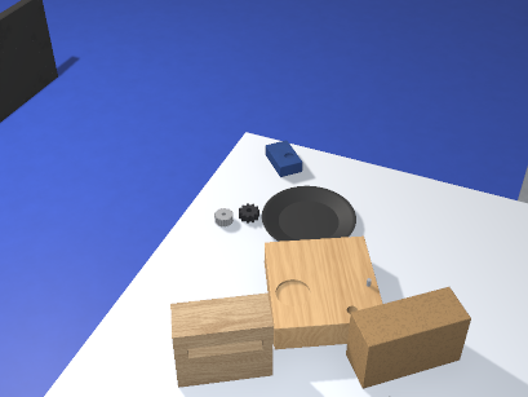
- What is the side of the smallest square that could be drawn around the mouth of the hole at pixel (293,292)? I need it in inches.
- 2 inches
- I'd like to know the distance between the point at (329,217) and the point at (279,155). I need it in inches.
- 7 inches
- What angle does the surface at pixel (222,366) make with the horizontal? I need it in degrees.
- 90°
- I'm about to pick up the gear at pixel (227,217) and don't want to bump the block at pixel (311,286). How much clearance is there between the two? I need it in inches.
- 4 inches
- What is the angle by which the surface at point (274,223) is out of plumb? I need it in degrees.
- 70°
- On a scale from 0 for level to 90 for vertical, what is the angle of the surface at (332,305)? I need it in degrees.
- 0°
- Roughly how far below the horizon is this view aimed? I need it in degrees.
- 41°
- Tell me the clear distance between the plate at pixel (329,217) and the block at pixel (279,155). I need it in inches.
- 2 inches
